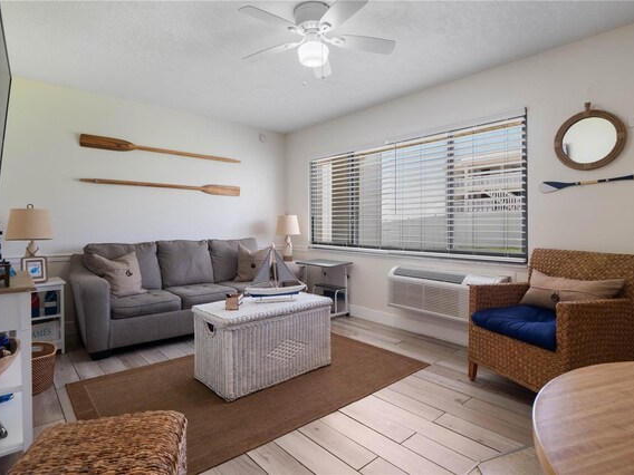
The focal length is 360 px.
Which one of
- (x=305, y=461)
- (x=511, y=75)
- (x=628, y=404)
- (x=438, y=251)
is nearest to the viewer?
(x=628, y=404)

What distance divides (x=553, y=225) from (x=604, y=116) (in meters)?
0.81

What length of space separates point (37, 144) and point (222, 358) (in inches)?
111

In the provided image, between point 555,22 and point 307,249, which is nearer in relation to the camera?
point 555,22

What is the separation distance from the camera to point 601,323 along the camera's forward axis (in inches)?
80.5

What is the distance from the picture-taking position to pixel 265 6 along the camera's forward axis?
2159 millimetres

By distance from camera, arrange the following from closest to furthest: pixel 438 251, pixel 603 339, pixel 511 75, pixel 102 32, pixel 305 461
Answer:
1. pixel 305 461
2. pixel 603 339
3. pixel 102 32
4. pixel 511 75
5. pixel 438 251

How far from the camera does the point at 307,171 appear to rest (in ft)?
16.1

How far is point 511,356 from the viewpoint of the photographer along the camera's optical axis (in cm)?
226

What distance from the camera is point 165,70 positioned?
10.0 ft

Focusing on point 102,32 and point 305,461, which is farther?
point 102,32

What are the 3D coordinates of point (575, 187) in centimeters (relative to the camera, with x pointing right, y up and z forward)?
(188, 36, 264)

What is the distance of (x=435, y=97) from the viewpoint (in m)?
3.47

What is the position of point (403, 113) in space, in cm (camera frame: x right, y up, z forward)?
(90, 130, 375)

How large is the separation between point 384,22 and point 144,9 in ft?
4.97

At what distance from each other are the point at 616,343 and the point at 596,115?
1.54m

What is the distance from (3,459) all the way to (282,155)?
14.2ft

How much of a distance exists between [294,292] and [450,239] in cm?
168

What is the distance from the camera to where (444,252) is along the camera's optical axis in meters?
3.50

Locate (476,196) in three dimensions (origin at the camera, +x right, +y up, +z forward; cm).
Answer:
(142, 36, 323)

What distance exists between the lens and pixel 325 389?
2.40 metres

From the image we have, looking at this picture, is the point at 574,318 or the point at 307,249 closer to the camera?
the point at 574,318

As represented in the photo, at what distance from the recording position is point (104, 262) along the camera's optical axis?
10.5 ft
